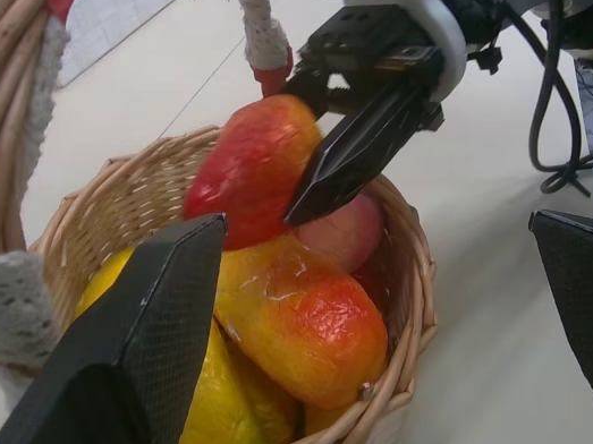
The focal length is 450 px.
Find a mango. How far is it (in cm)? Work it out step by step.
Position in the image: (295, 312)
Edge pixels: (257, 363), (341, 271)
Size in pixels = √((341 - 257)² + (363 - 271)²) = 125 px
Actual size ≈ 5.3 cm
Distance from the camera = focal length × actual size / size in pixels = 450 × 5.3 / 125 = 19.1 cm
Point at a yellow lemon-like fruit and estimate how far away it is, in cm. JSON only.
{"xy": [103, 274], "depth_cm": 25.9}
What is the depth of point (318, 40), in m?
0.205
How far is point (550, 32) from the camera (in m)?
0.216
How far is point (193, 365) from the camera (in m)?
0.079
